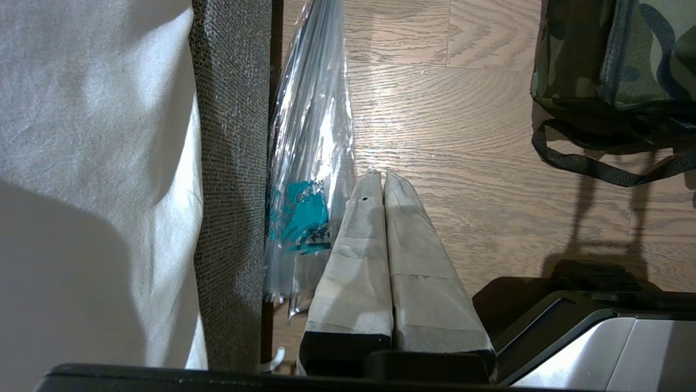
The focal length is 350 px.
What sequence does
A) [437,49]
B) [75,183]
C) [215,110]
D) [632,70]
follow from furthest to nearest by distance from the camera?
[437,49] > [632,70] > [215,110] > [75,183]

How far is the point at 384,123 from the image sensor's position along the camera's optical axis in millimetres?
563

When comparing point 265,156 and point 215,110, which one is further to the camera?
point 265,156

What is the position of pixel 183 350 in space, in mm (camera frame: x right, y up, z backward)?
(-114, -100, -236)

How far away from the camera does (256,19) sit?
37.4cm

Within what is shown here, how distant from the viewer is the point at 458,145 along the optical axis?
563 mm

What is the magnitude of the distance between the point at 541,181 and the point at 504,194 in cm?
6.3

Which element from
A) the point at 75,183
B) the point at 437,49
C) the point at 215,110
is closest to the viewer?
the point at 75,183

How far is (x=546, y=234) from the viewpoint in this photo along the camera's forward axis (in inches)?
22.33

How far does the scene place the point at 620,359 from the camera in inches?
14.59

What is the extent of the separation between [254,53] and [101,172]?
25.1 cm

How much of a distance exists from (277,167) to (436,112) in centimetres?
26.4

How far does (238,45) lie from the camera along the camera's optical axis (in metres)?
0.32

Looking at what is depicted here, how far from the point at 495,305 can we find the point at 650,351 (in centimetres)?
21.9

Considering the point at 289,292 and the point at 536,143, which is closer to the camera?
the point at 289,292

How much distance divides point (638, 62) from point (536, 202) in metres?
0.24

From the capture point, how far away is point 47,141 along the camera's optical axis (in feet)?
0.47

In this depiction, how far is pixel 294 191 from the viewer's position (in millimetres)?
484

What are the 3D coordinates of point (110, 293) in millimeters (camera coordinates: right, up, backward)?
(-124, -47, -179)

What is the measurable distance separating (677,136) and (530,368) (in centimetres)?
33.5

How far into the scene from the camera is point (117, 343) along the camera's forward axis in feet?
0.61

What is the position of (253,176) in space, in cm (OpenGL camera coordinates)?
(-10.8, 2.8, -38.8)

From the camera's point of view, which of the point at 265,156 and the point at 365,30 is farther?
the point at 365,30
